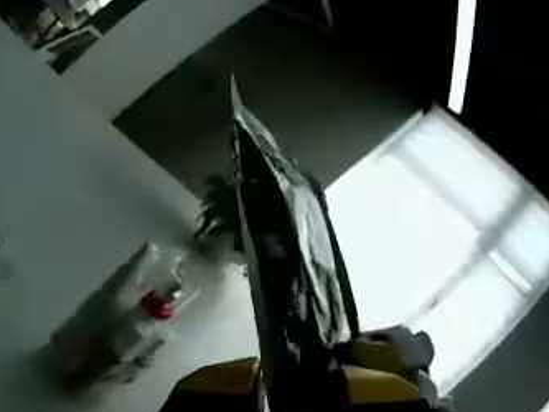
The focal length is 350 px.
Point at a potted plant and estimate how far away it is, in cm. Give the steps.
Location: (218, 234)
Opposite edges: (219, 175), (219, 261)
Apparent span = 261 - 175 = 86 px
Actual span ≈ 28.7 cm
Depth = focal length * actual span / apparent span = 350 * 28.7 / 86 = 116.8 cm
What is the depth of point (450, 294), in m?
2.33
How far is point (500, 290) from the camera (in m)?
2.24
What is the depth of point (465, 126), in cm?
274.4
